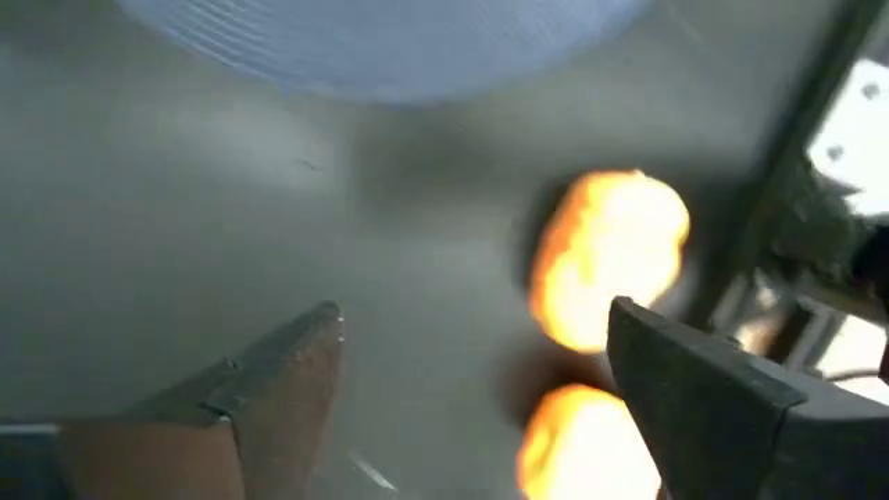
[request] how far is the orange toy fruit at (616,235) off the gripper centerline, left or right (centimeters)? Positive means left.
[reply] -6.8
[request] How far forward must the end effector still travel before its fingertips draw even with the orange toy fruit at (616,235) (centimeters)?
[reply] 9.5
